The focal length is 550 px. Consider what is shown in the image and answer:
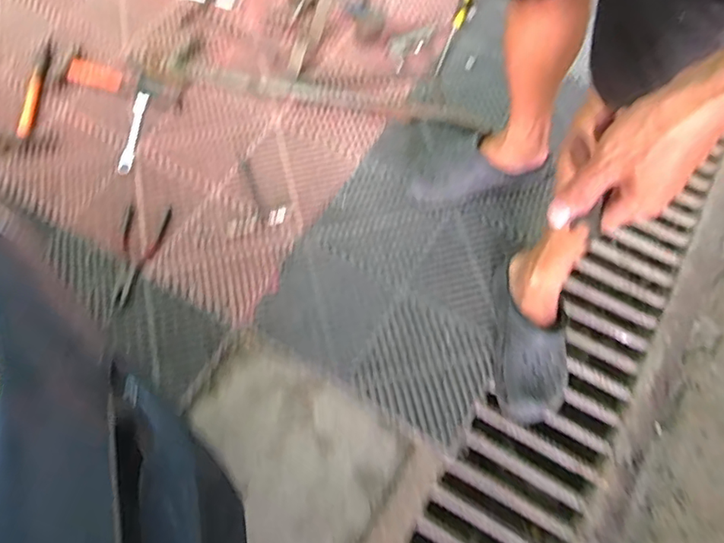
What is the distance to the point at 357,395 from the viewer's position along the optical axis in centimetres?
88.7

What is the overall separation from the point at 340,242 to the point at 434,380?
0.295 meters

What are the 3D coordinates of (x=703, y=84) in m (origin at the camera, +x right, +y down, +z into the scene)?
(0.216, -0.118, 0.349)

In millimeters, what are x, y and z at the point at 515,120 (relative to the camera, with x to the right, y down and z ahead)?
(254, -250, 915)

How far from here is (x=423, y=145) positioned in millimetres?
1085

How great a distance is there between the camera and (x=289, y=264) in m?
0.973

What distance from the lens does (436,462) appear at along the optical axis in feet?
2.781

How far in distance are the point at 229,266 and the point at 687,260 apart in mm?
836

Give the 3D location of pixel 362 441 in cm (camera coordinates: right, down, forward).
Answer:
(0.1, 26.5, 86.1)

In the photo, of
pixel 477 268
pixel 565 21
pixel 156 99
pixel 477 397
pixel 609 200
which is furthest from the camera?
pixel 156 99

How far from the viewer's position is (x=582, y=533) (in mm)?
821

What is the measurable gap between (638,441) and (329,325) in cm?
52.5

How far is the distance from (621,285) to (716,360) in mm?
197

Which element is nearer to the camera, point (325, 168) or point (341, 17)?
point (325, 168)

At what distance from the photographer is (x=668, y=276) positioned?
1009mm

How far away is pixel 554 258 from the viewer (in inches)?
31.86

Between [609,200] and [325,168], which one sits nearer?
[609,200]

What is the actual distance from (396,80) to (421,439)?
2.394ft

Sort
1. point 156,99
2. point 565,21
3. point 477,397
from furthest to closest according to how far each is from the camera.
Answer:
point 156,99 → point 477,397 → point 565,21

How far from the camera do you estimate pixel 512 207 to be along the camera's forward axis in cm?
101.7

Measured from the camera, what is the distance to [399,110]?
1128mm

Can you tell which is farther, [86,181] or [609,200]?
[86,181]

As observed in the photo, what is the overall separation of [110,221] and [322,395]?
1.683 ft
